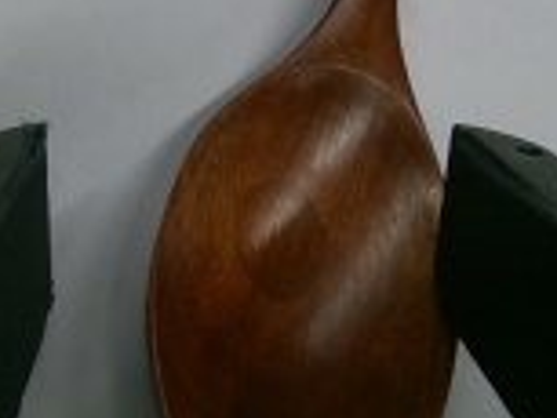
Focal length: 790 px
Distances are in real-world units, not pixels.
How far is it from point (322, 376) over to point (100, 270)?
Answer:
~1.4 inches
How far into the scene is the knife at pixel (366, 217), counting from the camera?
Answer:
not in frame
How far from the camera would you say point (125, 332) is?
Answer:
~4.1 inches
